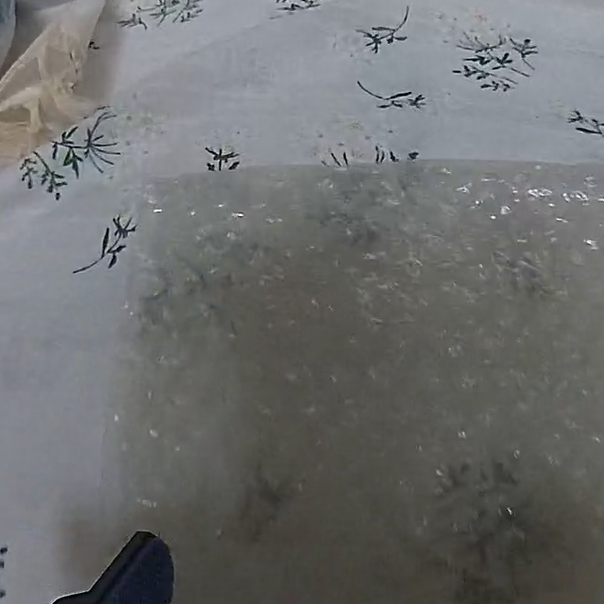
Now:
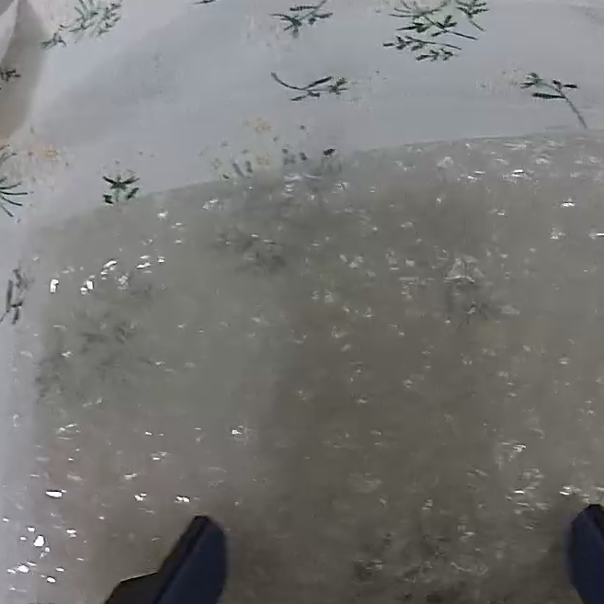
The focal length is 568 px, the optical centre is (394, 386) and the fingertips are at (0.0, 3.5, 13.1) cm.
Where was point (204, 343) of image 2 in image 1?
[306, 297]
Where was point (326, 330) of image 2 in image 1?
[414, 297]
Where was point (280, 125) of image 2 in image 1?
[370, 126]
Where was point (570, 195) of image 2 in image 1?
out of view
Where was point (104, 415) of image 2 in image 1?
[206, 353]
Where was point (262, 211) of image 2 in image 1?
[358, 195]
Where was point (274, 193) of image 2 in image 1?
[368, 182]
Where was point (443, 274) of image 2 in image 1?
[511, 263]
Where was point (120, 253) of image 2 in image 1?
[230, 213]
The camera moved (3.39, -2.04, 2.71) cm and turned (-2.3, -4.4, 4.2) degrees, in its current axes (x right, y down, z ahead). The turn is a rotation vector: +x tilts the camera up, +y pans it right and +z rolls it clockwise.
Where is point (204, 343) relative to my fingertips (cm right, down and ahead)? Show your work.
Match in image 1: (306, 297)
Lens distortion: small
Without the rotation = (306, 297) rotated by (2.3, 4.4, -4.2) degrees = (343, 280)
Shift in x = 343 - 204 = 139 px
Pixels from centre = 343 - 394 = -51 px
Depth = (focal length · move right - pixels from centre · move ahead) / shift = (568 · 3.39 - (-51) · 2.71) / 139 = (1925.52 - (-138.21)) / 139 = 2063.73 / 139 = 14.8 cm
Right of the camera ≈ -5.2 cm
Down from the camera ≈ -1.2 cm
From the fingertips = (right, down, depth) - fingertips = (-5.2, -1.2, 14.8) - (0.0, 3.5, 13.1) = (-5.2, -4.7, 1.7) cm
Is that point where the fingertips would close? no
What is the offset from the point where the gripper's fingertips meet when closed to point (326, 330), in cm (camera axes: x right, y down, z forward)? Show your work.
Match in image 1: (414, 297)
Lens distortion: small
Without the rotation = (414, 297) rotated by (2.3, 4.4, -4.2) degrees = (451, 270)
Shift in x = 451 - 326 = 125 px
Pixels from centre = 451 - 394 = 57 px
Depth = (focal length · move right - pixels from centre · move ahead) / shift = (568 · 3.39 - 57 · 2.71) / 125 = (1925.52 - 154.47) / 125 = 1771.05 / 125 = 14.2 cm
Right of the camera = (x - centre x) · depth / focal length = (326 - 394) · 14.2 / 568 = -1.7 cm
Down from the camera = (y - centre y) · depth / focal length = (330 - 386) · 14.2 / 568 = -1.4 cm
From the fingertips = (right, down, depth) - fingertips = (-1.7, -1.4, 14.2) - (0.0, 3.5, 13.1) = (-1.7, -4.9, 1.1) cm
Is that point where the fingertips would close? no
